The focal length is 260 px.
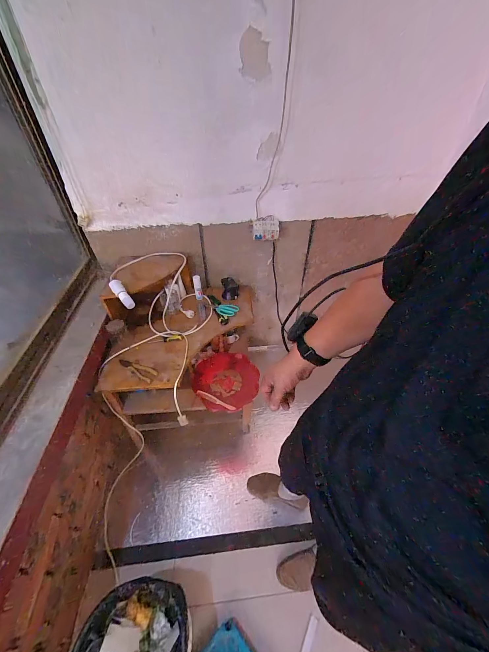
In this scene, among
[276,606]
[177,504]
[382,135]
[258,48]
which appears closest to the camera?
[258,48]

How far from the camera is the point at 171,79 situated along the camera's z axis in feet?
2.365

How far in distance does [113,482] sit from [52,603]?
362mm

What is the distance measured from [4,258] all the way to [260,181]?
1.288 meters

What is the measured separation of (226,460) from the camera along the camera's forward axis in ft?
3.889

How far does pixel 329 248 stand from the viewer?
123.7cm

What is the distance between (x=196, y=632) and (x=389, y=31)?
6.015 feet

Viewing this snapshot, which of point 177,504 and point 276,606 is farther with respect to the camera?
point 177,504

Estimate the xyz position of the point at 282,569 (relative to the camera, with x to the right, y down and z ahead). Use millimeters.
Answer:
(128, 819, 887)

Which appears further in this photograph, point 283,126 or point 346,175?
point 346,175

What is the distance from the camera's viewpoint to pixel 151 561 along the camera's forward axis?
931 mm

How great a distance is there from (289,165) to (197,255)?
1.674 ft

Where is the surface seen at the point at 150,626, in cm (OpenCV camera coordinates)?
(-25.8, 82.1, 72.1)

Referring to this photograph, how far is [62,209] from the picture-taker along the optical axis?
1.008m

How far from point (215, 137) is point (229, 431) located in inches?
47.11

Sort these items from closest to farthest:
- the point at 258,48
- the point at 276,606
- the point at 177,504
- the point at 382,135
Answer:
the point at 258,48 → the point at 276,606 → the point at 382,135 → the point at 177,504

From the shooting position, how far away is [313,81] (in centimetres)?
77.4

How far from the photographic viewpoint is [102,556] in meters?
0.930

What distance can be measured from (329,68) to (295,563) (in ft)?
5.165

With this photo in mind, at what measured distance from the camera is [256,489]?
3.620 ft

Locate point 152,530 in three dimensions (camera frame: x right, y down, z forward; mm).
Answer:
(-346, 773, 995)

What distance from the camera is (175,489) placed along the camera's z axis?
1100 mm

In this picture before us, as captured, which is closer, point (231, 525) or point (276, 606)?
point (276, 606)
